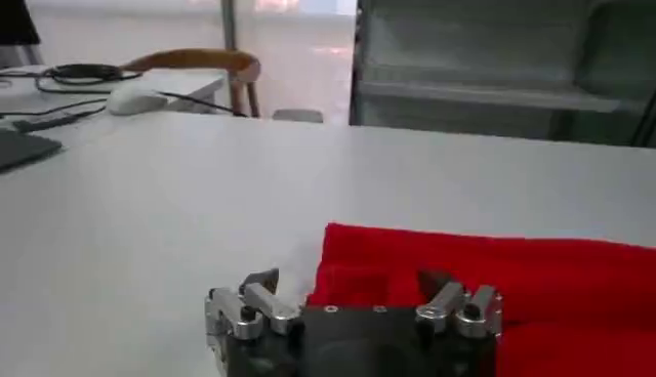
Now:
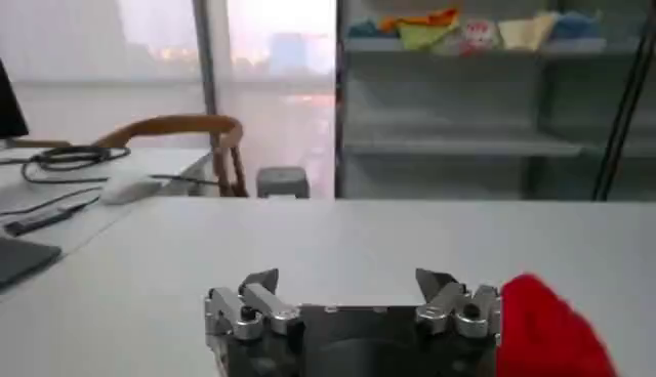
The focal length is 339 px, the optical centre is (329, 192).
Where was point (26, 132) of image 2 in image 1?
[37, 41]
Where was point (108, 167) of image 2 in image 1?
[118, 85]
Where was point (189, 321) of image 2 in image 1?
[174, 207]
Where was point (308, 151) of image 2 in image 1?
[326, 95]
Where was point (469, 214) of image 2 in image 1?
[478, 145]
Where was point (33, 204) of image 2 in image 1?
[43, 109]
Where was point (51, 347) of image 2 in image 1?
[43, 216]
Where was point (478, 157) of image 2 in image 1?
[503, 110]
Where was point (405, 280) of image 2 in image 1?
[396, 192]
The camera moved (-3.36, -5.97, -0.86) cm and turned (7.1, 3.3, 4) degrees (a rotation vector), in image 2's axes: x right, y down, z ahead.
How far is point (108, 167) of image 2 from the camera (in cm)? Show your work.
Match in image 1: (118, 85)
Lens distortion: small
Corrected for the turn = (118, 85) rotated by (-7.1, -3.3, -4) degrees = (91, 142)
Parallax in y = 142 − 167 = -25 px
Pixels from centre = 142 − 192 = -50 px
Depth = (focal length × move down − pixels from centre × move ahead) / parallax = (339 × (-5.97) − (-50) × (-0.86)) / (-25) = (-2023.83 − 43) / (-25) = -2066.83 / (-25) = 82.7 cm
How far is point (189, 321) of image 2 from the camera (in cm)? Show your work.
Match in image 1: (174, 207)
Lens distortion: small
Corrected for the turn = (174, 207) rotated by (-7.1, -3.3, -4) degrees = (150, 263)
Parallax in y = 263 − 321 = -58 px
Pixels from centre = 263 − 192 = 71 px
Depth = (focal length × move down − pixels from centre × move ahead) / parallax = (339 × (-5.97) − 71 × (-0.86)) / (-58) = (-2023.83 − (-61.06)) / (-58) = -1962.77 / (-58) = 33.8 cm
